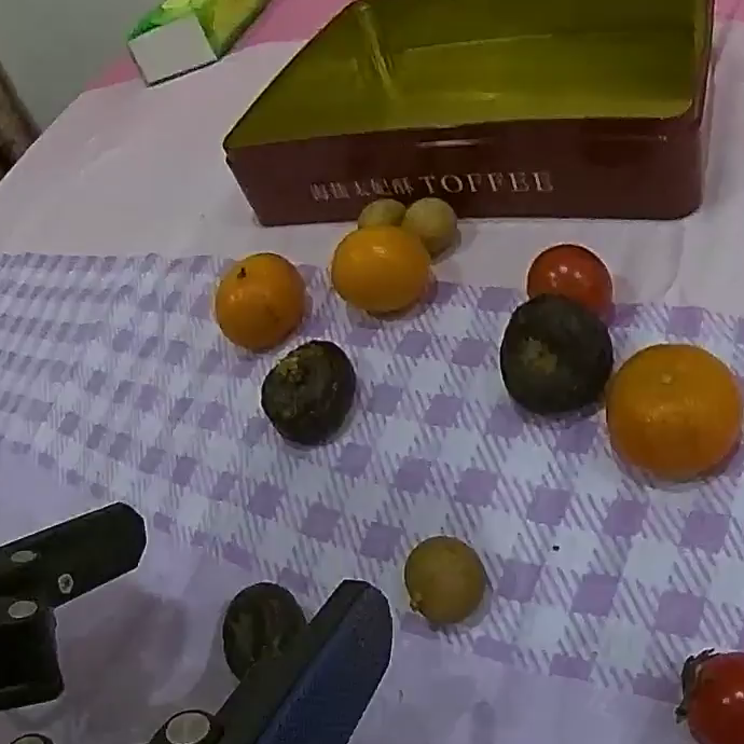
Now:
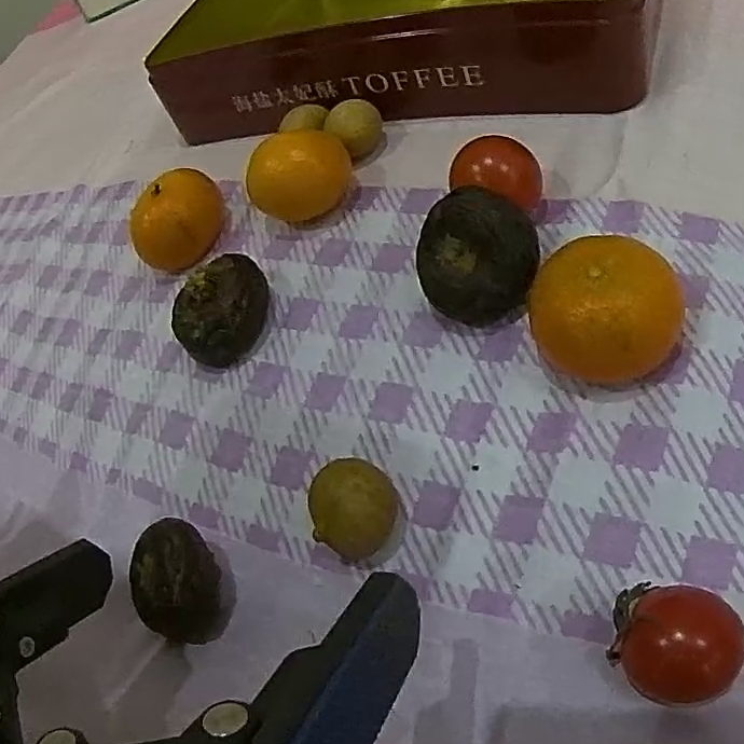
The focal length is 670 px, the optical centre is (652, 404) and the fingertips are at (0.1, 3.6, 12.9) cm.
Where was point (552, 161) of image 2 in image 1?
[619, 266]
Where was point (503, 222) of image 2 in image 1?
[581, 328]
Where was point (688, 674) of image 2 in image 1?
out of view
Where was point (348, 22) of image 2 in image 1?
[427, 126]
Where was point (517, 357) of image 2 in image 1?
[592, 450]
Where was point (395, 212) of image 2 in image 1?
[472, 309]
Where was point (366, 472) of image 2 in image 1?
[459, 550]
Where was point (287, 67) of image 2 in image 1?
[364, 161]
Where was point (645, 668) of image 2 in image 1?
[708, 722]
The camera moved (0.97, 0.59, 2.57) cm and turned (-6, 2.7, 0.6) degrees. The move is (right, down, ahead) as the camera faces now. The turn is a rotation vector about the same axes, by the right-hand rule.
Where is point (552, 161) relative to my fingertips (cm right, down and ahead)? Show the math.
Match in image 1: (619, 266)
Lens distortion: too large to triangulate
Depth by eye ≈ 23.0 cm
Right of the camera ≈ -3.6 cm
Down from the camera ≈ -8.8 cm
Offset = (right, down, depth) - fingertips = (-3.6, -8.8, 23.0) - (0.1, 3.6, 12.9) = (-3.7, -12.4, 10.1) cm
Between the fingers? no
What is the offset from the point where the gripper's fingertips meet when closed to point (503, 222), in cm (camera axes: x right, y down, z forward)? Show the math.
Match in image 1: (581, 328)
Lens distortion: too large to triangulate
Depth by eye ≈ 18.5 cm
Right of the camera ≈ -4.3 cm
Down from the camera ≈ -5.3 cm
Offset = (right, down, depth) - fingertips = (-4.3, -5.3, 18.5) - (0.1, 3.6, 12.9) = (-4.4, -8.9, 5.6) cm
Between the fingers? no
